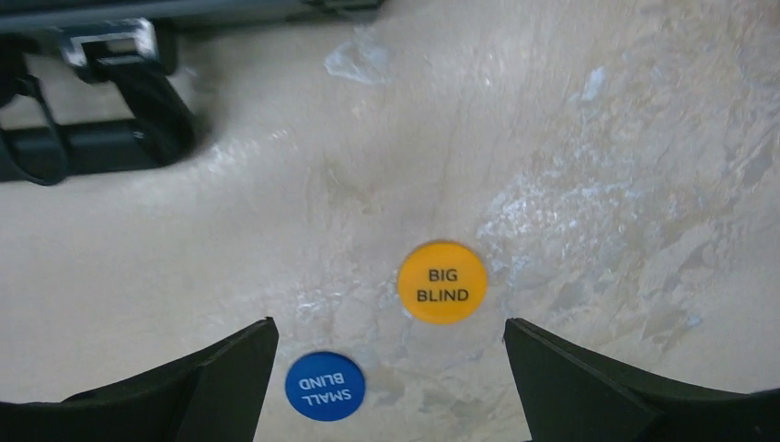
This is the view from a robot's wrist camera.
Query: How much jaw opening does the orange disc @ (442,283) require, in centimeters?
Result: My estimate is 4.9 centimeters.
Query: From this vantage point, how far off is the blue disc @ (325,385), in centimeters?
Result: Close to 24.1 centimeters.
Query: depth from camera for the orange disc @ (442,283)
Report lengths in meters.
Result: Approximately 0.219 meters.
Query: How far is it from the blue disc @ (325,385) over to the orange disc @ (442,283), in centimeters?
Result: Roughly 9.7 centimeters.
